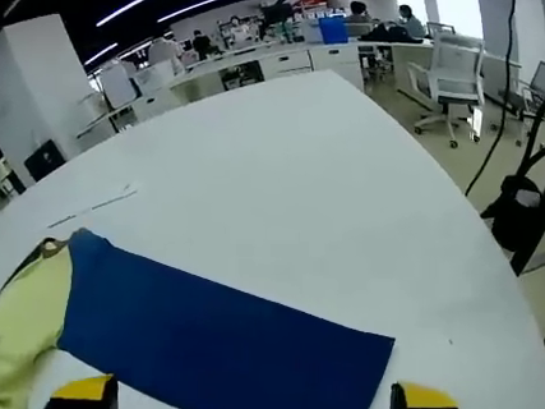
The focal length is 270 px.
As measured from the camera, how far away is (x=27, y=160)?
6.285 feet

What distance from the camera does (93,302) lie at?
0.231m

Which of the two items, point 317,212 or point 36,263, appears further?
point 36,263

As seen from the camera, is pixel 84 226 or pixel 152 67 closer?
pixel 84 226

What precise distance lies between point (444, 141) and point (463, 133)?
0.327 m

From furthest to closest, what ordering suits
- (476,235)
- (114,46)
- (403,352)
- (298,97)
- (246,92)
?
1. (114,46)
2. (246,92)
3. (298,97)
4. (476,235)
5. (403,352)

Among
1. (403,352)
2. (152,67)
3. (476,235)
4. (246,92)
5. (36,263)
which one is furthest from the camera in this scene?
(152,67)

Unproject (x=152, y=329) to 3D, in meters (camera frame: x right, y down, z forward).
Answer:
(-0.102, 0.103, 0.193)

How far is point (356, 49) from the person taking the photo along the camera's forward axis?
1.857 m

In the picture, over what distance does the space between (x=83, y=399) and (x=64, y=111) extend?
3213mm

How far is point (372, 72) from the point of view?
3736 mm

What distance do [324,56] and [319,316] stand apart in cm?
219.5

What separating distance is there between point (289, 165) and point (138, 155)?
0.415m

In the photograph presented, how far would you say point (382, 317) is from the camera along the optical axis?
0.534 feet

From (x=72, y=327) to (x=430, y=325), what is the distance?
13.18 inches

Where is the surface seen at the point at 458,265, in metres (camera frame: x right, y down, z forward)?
(0.155, 0.041, 0.179)

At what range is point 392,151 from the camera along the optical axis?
1.109 feet

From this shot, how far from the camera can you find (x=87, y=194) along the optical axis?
50.3 cm

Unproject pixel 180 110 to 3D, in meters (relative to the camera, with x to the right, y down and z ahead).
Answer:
(-0.301, -0.332, 0.845)

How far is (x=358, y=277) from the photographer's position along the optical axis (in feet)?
0.634

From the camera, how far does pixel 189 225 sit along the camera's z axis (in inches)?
11.76

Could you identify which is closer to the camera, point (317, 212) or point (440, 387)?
point (440, 387)

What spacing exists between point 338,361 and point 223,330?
0.289 feet
